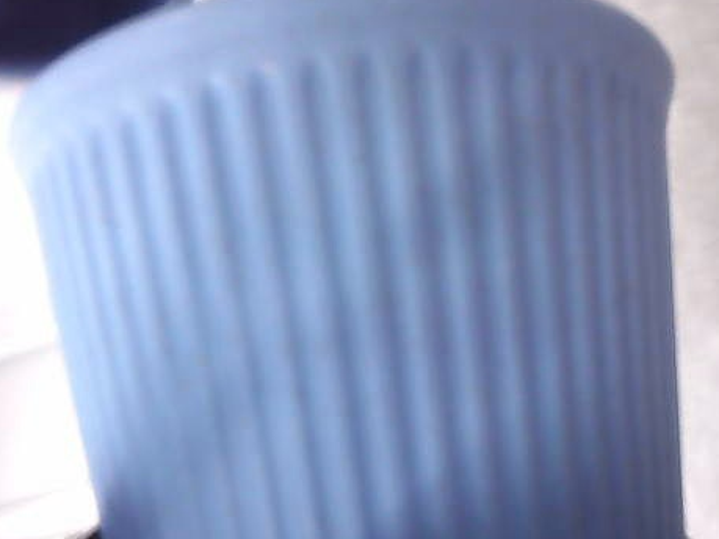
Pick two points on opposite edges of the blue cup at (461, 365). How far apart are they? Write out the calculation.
True span: about 6.2 cm
Edge pixels: (70, 377), (673, 359)
Apparent span = sqrt((673 - 70)^2 + (377 - 359)^2) = 603 px
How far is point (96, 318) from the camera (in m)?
0.066
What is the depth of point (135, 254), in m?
0.061
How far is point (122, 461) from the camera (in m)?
0.068
